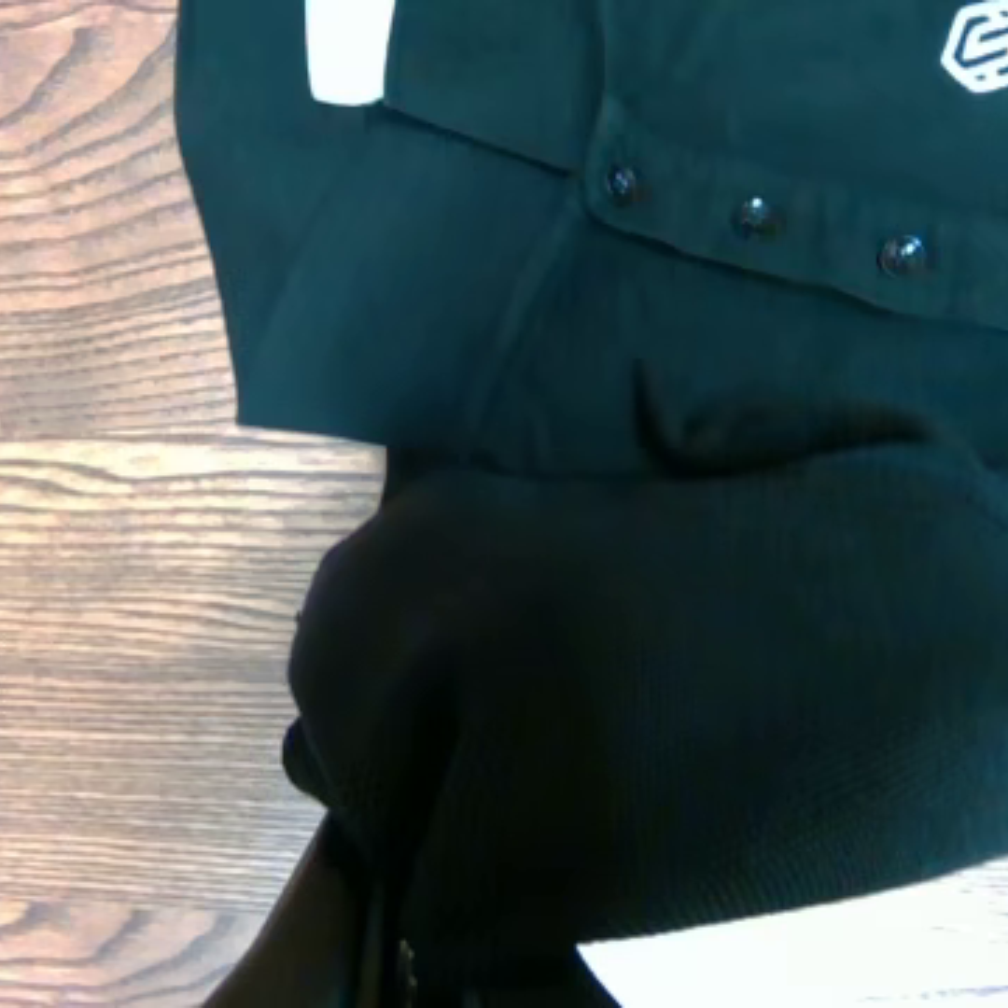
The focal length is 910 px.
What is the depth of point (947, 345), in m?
0.24
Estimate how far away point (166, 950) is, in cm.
31.3
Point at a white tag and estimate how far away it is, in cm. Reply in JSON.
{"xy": [362, 46], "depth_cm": 24.4}
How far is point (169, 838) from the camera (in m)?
0.31
